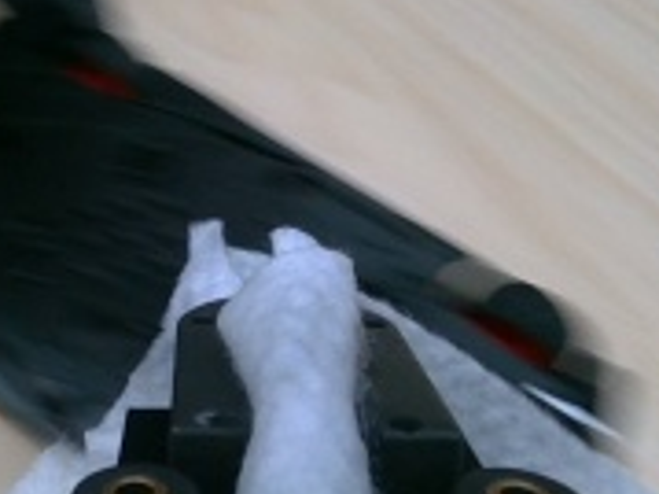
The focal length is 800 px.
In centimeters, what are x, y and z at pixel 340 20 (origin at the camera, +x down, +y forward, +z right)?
(-6.3, 23.1, 0.2)

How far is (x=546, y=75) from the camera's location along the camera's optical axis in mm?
232

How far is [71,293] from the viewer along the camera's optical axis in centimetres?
12.6

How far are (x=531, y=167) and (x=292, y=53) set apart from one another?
2.68 inches

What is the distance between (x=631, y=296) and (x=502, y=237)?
3.0 centimetres

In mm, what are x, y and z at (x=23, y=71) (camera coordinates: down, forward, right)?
(-34, 149, -59)

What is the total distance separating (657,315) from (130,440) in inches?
5.52

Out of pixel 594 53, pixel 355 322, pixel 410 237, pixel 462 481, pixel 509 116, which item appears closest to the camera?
pixel 462 481

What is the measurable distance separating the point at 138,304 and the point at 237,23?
5.07 inches

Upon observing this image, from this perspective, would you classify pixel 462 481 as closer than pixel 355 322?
Yes

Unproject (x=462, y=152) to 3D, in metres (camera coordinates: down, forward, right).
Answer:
(-0.023, 0.207, 0.031)

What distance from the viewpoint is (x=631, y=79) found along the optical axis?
237mm

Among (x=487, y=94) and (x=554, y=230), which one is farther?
(x=487, y=94)

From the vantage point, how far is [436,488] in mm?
77

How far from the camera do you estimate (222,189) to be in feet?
0.45

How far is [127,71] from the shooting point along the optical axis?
0.15m

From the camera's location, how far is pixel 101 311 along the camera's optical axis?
11.5 cm

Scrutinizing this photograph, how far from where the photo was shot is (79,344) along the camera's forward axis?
0.11m

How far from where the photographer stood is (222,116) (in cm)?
14.8

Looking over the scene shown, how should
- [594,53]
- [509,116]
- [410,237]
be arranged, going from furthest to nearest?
1. [594,53]
2. [509,116]
3. [410,237]

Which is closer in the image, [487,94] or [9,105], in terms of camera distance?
[9,105]

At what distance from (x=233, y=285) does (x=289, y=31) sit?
0.446 feet
